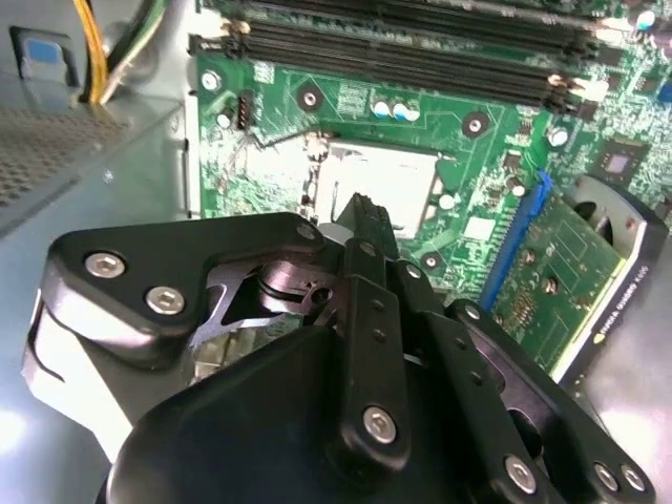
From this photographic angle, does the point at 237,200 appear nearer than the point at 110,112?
No

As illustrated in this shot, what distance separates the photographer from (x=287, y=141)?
0.194m

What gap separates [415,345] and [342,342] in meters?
0.028

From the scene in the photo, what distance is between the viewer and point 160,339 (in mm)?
66

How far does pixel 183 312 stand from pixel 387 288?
67 millimetres

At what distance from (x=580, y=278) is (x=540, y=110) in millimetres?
77

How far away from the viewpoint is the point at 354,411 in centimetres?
6.3

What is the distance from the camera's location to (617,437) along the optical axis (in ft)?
0.836

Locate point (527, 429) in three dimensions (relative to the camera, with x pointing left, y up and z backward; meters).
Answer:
(-0.046, -0.043, -0.098)

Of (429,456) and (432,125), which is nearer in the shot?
(429,456)

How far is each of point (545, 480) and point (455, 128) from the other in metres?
0.154

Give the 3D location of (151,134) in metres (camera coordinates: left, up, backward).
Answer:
(0.072, 0.045, -0.162)

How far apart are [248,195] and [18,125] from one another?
0.095 metres

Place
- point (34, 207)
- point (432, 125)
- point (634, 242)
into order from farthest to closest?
point (432, 125) > point (634, 242) > point (34, 207)

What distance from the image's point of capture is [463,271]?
0.231m

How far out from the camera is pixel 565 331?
16.3cm

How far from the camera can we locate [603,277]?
0.146m

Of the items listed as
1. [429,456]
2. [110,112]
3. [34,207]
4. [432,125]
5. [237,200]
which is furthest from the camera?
[237,200]

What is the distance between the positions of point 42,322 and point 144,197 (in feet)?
0.324

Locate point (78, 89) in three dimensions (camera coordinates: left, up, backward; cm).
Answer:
(11.8, 7.3, -18.8)

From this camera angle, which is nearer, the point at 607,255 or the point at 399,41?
the point at 607,255

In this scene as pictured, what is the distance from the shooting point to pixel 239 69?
0.177 meters

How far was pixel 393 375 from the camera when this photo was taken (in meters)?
0.075
